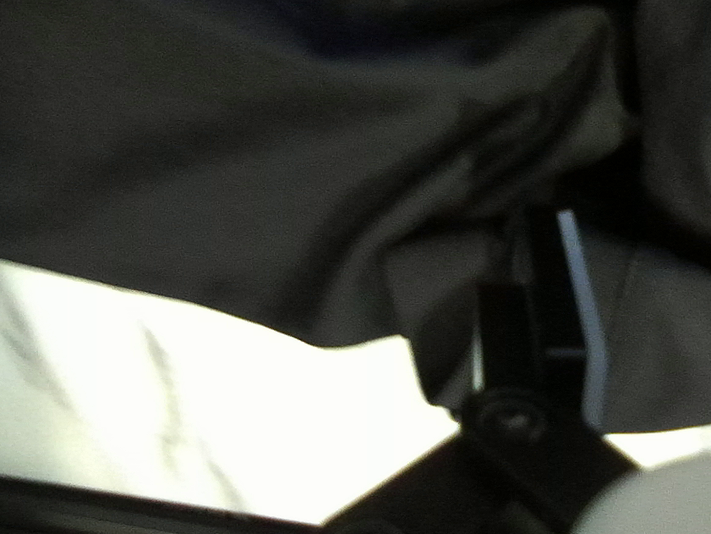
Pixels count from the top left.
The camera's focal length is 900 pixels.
<question>Estimate the camera's range to the point at (680, 286).</question>
<answer>roughly 8.5 inches</answer>
<question>how far away is the point at (84, 454) from the point at (514, 366)</question>
<answer>roughly 11.3 inches</answer>
<question>Is the point at (134, 197) at a shallower depth than the point at (277, 492)?</question>
<answer>yes</answer>
<question>Estimate the extra distance from the camera to the point at (514, 366) compared with the point at (619, 515).</question>
<answer>roughly 1.6 inches</answer>
<question>Depth reading at the point at (84, 454)?</question>
<answer>roughly 14.5 inches</answer>
<question>depth from camera for the point at (558, 404)</question>
<answer>roughly 4.2 inches</answer>
<question>Please estimate how far the point at (619, 515) lies from the point at (134, 197).</question>
<answer>roughly 9.4 inches</answer>
